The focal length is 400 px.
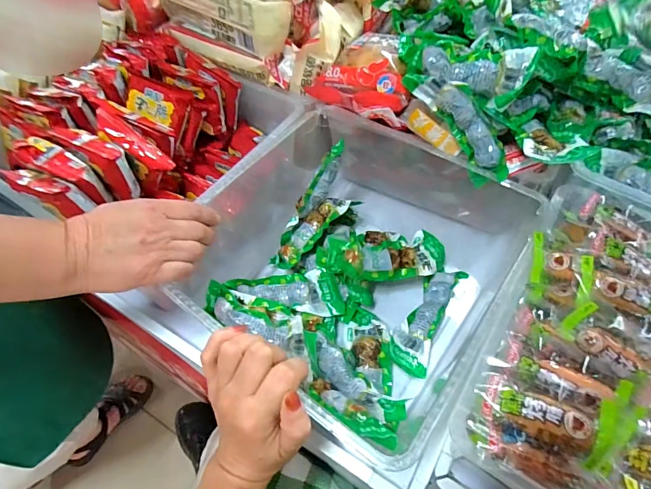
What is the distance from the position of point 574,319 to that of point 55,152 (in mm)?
510

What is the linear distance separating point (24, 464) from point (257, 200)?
1.727 feet

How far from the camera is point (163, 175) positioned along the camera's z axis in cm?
50.4

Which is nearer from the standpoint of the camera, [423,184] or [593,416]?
[593,416]

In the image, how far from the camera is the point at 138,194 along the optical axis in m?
0.47

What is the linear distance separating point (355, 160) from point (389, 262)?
18.2 cm

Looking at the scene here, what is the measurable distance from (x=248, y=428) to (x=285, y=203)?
33.6cm

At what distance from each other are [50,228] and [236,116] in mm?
300

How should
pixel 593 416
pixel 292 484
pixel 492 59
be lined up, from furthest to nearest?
pixel 292 484 → pixel 492 59 → pixel 593 416

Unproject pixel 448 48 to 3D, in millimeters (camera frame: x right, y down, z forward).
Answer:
(125, -198, 405)

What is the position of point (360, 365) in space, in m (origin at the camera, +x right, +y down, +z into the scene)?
(0.037, 0.129, 0.427)

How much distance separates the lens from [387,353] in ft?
1.42

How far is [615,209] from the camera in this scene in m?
0.39

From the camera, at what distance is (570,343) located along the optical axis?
0.31 metres

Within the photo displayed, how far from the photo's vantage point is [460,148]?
43.1 centimetres

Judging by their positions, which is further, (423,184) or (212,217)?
(423,184)

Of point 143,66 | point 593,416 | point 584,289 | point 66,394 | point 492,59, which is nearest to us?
point 593,416

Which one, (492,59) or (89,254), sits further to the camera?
(492,59)

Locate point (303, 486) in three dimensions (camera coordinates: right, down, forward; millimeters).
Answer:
(-25, 275, 454)

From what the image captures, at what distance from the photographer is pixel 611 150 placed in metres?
0.44

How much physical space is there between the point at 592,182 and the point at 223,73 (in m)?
0.45

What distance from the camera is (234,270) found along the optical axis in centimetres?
53.8

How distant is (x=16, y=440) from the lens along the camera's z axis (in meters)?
0.58
